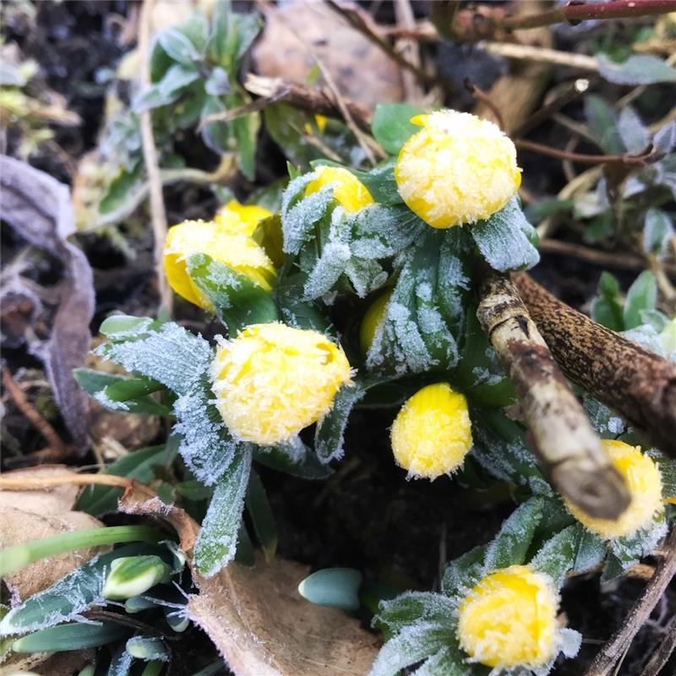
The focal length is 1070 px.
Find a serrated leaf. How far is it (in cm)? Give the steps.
Position in the image: (223, 517)
Endpoints: (206, 576), (247, 444)
Span in pixels = sqrt((247 - 206)**2 + (576 - 444)**2) = 138 px
Physical span ~ 2.0 cm
Distance from the camera = focal length * physical span / span in pixels = 1070 * 2.0 / 138 = 15.5 cm
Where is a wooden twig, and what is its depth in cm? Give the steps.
Position in the image: (549, 405)
Endpoints: (483, 275), (608, 518)
Span in pixels = sqrt((608 - 483)**2 + (518 - 275)**2) = 273 px
Physical span ~ 3.3 cm
Distance from the camera = focal length * physical span / span in pixels = 1070 * 3.3 / 273 = 12.9 cm
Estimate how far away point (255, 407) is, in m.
0.139
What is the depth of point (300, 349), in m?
0.139
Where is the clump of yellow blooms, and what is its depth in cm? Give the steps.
Position in the image: (275, 381)
Endpoints: (216, 405), (345, 356)
Span in pixels = sqrt((345 - 216)**2 + (405 - 356)**2) = 138 px
Physical span ~ 1.8 cm
Distance from the camera = focal length * physical span / span in pixels = 1070 * 1.8 / 138 = 14.0 cm
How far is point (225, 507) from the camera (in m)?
0.153
